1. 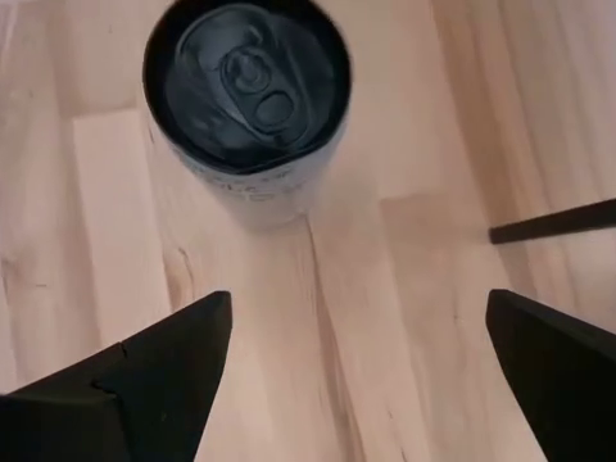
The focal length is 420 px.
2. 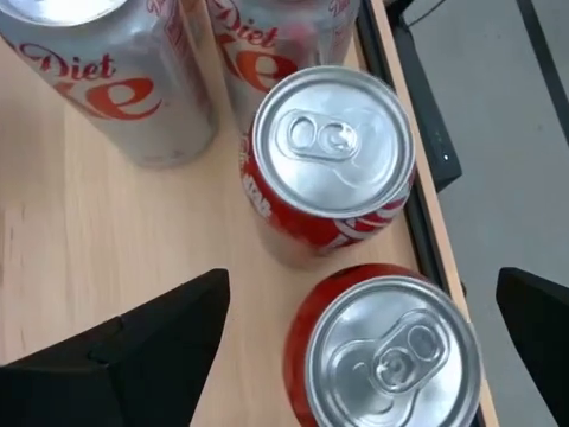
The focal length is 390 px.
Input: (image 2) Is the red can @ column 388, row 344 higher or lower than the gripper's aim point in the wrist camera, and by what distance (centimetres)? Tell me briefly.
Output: Approximately 2.1 cm down.
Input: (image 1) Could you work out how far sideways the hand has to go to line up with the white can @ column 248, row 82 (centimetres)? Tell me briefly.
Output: Estimate: 3.1 cm left.
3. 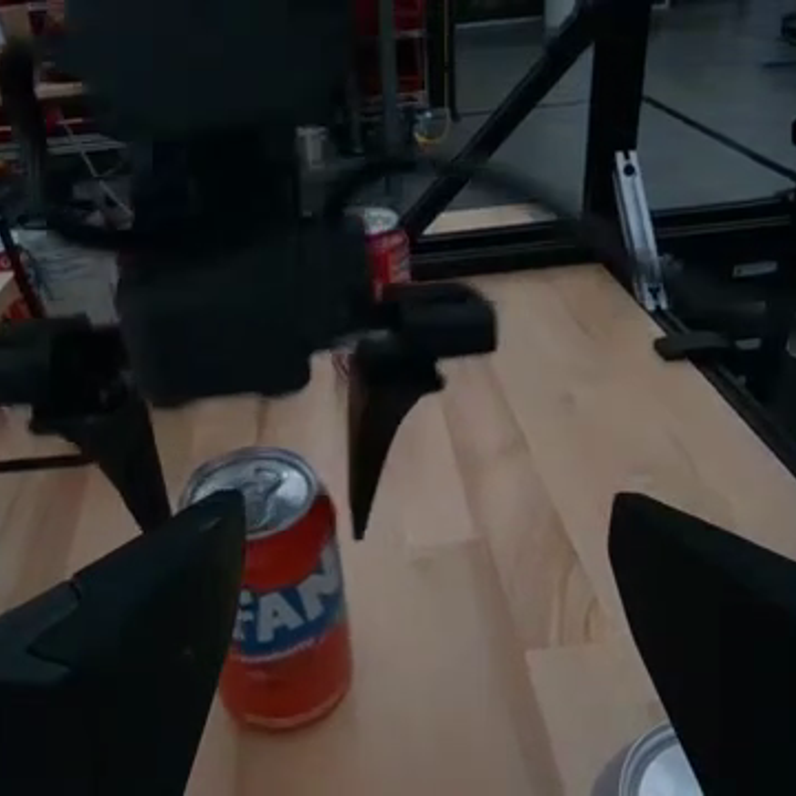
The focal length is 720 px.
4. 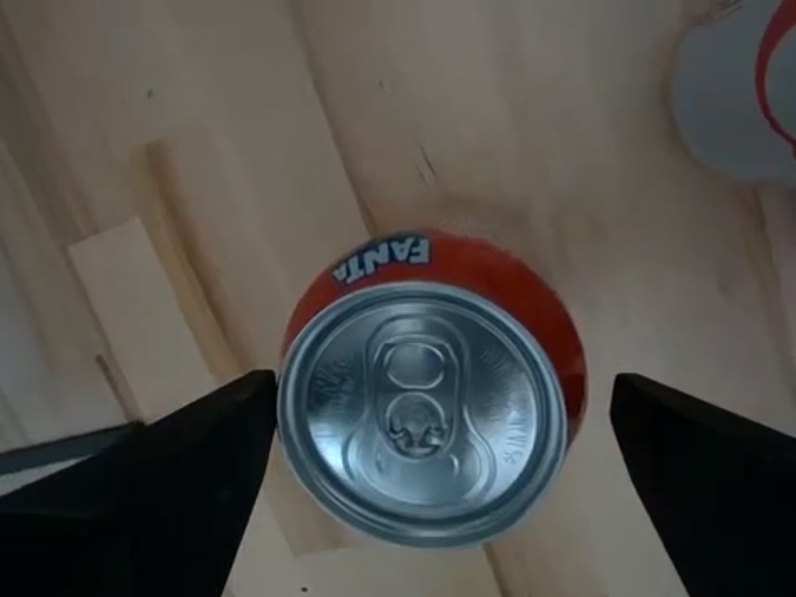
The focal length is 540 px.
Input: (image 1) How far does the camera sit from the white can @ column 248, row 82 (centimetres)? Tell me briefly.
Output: Roughly 10.9 cm from the viewpoint.
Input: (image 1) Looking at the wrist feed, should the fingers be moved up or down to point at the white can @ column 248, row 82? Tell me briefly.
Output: Up, in its own frame.
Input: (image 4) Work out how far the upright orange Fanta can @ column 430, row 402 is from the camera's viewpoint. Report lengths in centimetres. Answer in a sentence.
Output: That's 9.7 cm.
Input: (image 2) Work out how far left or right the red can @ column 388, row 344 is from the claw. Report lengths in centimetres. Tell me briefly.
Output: Looks like 0.6 cm right.
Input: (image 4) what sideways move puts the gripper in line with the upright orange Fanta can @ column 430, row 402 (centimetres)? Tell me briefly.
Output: Looks like 0.5 cm left.
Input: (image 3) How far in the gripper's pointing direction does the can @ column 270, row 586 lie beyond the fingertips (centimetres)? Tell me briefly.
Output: Approx. 12.9 cm.
